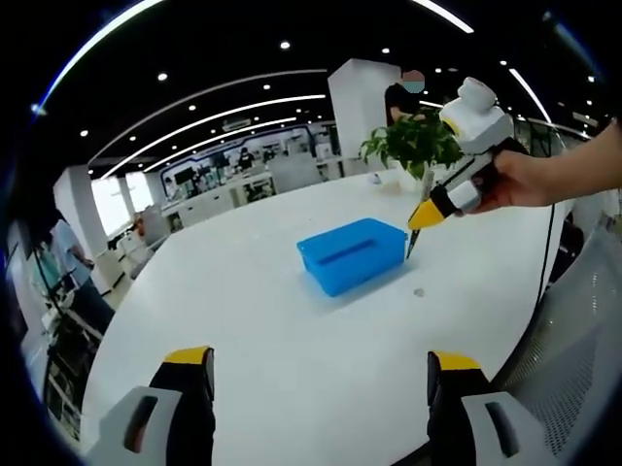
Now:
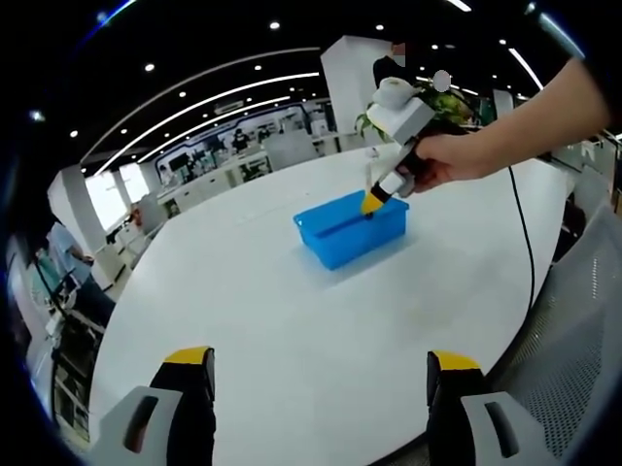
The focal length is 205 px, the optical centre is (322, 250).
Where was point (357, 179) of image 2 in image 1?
[359, 206]
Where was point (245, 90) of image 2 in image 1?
[253, 109]
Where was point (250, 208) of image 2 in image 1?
[254, 230]
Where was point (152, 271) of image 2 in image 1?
[154, 283]
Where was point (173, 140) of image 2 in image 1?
[180, 153]
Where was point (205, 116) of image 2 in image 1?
[213, 131]
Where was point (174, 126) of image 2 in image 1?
[182, 139]
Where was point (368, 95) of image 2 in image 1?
[374, 121]
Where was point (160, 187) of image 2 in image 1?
[165, 199]
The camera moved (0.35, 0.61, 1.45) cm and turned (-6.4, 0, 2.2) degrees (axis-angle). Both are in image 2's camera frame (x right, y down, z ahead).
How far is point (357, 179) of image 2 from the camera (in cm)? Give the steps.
Match in image 1: (359, 206)
Lens distortion: small
With the camera's turn undone = (359, 206) rotated by (6.4, 0, -2.2) degrees = (358, 180)
Disparity in x = 358 - 357 = 1 px, too small to triangulate
Depth ≈ 62.4 cm
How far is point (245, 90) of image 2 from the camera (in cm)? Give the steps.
Match in image 1: (253, 109)
Lens distortion: too large to triangulate
Depth ≈ 335.1 cm
